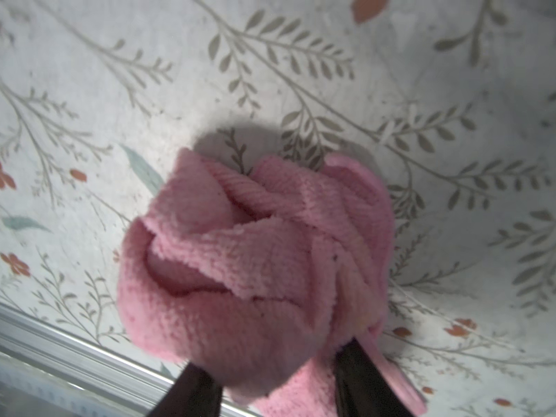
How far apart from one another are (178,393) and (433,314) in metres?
0.106

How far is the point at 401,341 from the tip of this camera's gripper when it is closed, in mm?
65

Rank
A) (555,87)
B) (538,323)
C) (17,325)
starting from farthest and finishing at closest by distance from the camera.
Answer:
(17,325) → (538,323) → (555,87)

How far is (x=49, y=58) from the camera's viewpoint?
3.42 inches

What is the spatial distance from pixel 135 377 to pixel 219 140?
20.1 centimetres

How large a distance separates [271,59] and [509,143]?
3.10 inches

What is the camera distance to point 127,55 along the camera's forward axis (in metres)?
0.081

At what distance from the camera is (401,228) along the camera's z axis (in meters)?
0.090

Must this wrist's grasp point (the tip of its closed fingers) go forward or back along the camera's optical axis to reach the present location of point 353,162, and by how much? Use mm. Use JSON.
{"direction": "back", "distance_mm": 18}

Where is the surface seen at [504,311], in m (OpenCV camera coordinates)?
(0.097, 0.041, 0.098)

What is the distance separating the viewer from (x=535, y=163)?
0.072 metres

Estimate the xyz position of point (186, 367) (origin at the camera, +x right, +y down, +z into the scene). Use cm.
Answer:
(-2.8, 4.5, 7.2)

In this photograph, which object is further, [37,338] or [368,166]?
[37,338]

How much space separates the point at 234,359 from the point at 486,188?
94 millimetres

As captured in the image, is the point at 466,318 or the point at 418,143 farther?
the point at 466,318

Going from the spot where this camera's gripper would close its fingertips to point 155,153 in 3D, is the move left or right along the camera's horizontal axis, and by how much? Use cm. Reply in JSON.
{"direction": "left", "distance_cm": 5.2}

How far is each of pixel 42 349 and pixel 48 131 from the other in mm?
191

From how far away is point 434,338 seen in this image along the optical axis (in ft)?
0.368

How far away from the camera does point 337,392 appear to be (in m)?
0.079

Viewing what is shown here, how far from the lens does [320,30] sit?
0.068 metres

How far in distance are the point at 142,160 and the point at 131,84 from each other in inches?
1.06

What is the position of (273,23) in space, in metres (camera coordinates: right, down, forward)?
(-0.001, -0.052, 0.069)

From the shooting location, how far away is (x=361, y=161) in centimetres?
8.2

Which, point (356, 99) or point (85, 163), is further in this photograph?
point (85, 163)

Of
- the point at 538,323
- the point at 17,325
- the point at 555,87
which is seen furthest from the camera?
the point at 17,325

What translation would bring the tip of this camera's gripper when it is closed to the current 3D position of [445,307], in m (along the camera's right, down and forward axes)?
(0.072, -0.008, 0.007)

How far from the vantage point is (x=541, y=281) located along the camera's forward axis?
0.293ft
